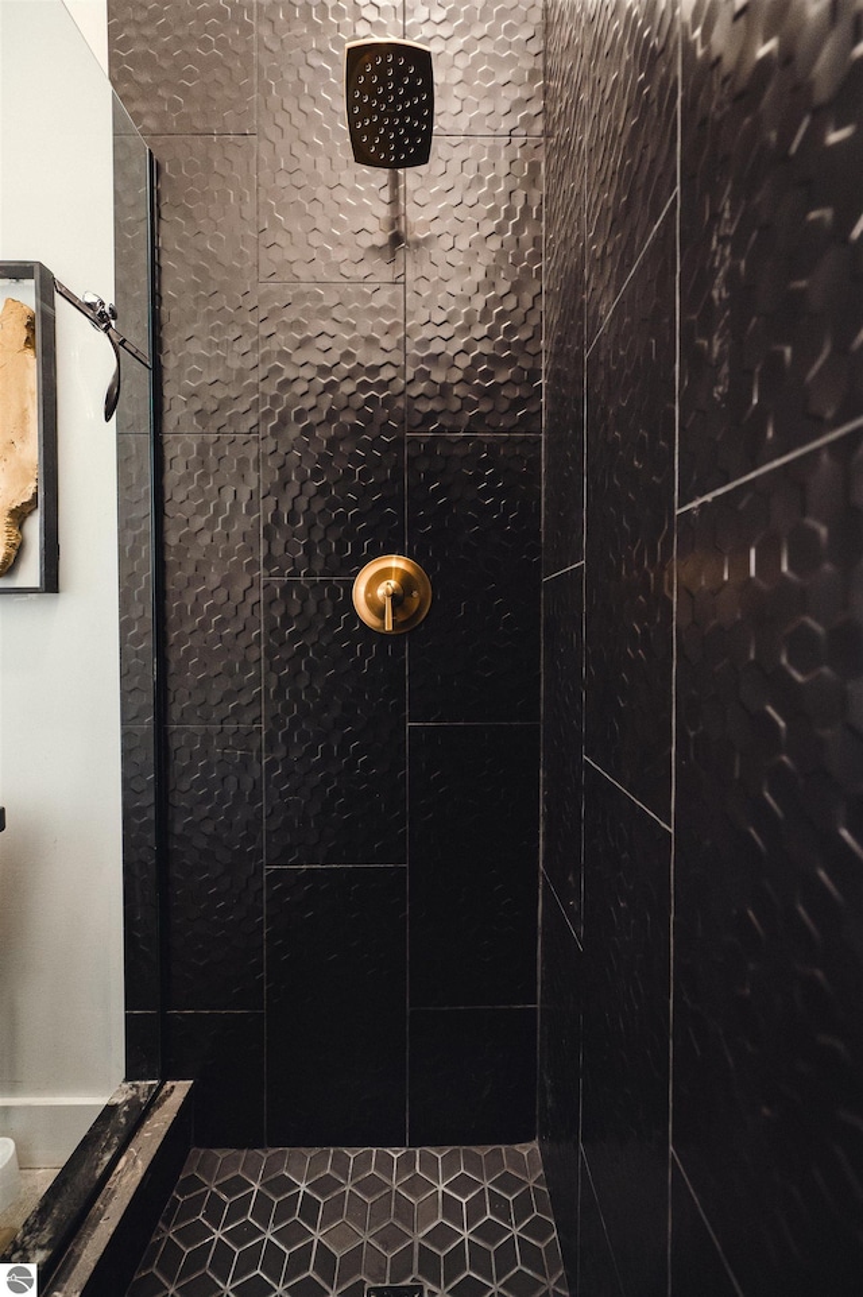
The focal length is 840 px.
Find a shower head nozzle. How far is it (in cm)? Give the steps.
Position in the image: (389, 103)
Opposite edges: (383, 41), (395, 166)
Span in pixels = sqrt((395 - 383)^2 + (166 - 41)^2) = 126 px
Actual span ≈ 21.6 cm
Depth = focal length * actual span / span in pixels = 840 * 21.6 / 126 = 144.0 cm
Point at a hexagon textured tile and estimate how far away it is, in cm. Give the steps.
Position in the image: (206, 283)
Opposite edges: (204, 138), (209, 432)
Span in pixels = sqrt((209 - 204)^2 + (432 - 138)^2) = 294 px
Actual span ≈ 58.7 cm
Depth = focal length * actual span / span in pixels = 840 * 58.7 / 294 = 167.7 cm
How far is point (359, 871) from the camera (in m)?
1.716
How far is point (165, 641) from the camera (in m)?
1.704
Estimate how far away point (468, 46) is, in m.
1.656
